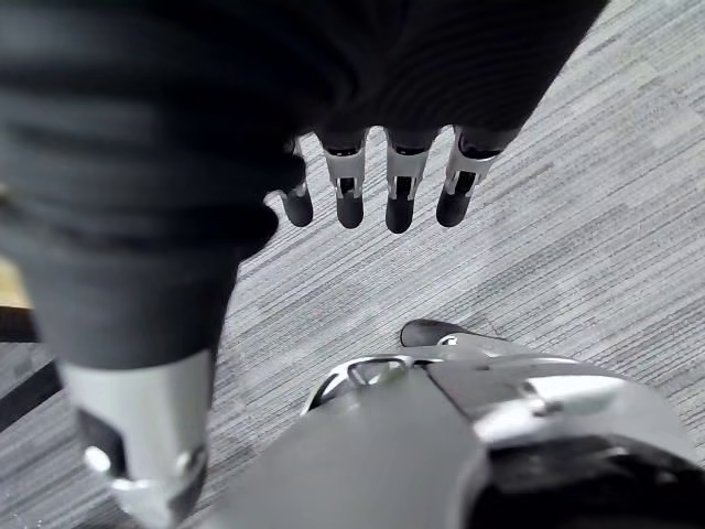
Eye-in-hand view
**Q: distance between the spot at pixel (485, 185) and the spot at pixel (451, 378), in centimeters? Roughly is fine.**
About 53 cm.

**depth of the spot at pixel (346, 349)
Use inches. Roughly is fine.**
About 24 in.

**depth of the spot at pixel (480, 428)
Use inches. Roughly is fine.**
About 5 in.

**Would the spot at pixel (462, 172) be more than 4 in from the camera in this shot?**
Yes.

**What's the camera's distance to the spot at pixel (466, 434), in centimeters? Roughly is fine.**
About 11 cm.

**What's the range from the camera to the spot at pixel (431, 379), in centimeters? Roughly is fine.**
About 16 cm.

